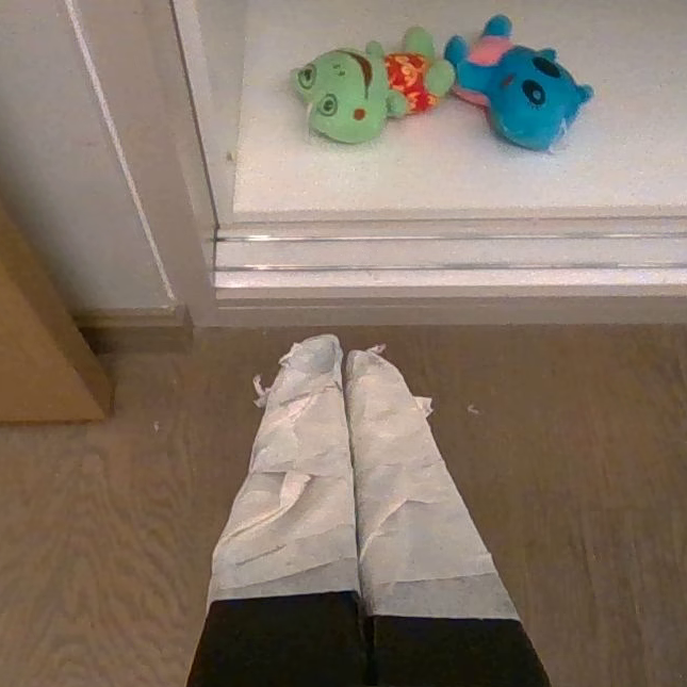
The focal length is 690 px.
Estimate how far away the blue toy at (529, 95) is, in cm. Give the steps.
Actual size ~ 15.0 cm
Edges: (474, 44), (566, 129)
Apparent size = sqrt((566 - 474)**2 + (129 - 44)**2) = 125 px
Depth = focal length * actual size / apparent size = 690 * 15.0 / 125 = 82.8 cm
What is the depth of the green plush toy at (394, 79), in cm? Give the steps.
Actual size ~ 16.9 cm
Edges: (311, 108), (448, 61)
Apparent size = sqrt((448 - 311)**2 + (108 - 61)**2) = 145 px
Depth = focal length * actual size / apparent size = 690 * 16.9 / 145 = 80.4 cm
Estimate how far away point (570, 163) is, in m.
0.826
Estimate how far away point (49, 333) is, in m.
0.609
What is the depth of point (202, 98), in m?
0.669
